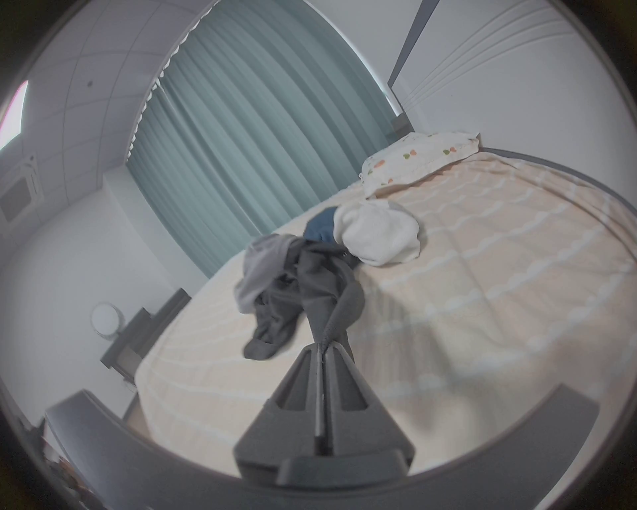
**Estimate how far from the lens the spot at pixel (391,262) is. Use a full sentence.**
The z-distance from the camera to the spot at pixel (391,262) is 0.274 m.

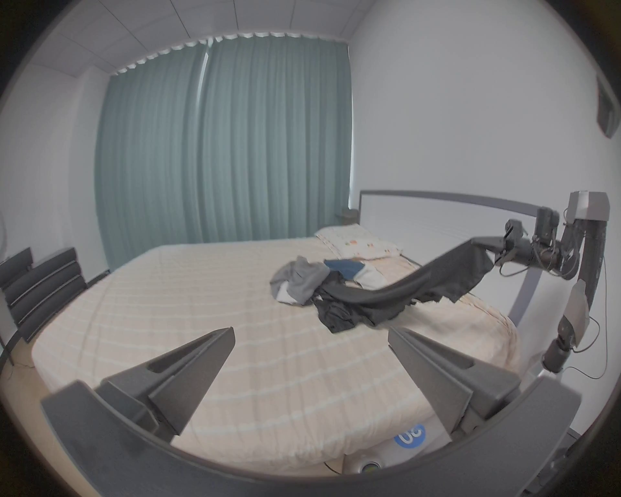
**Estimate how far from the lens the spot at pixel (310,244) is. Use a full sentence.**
The z-distance from the camera to the spot at pixel (310,244) is 1.392 m.

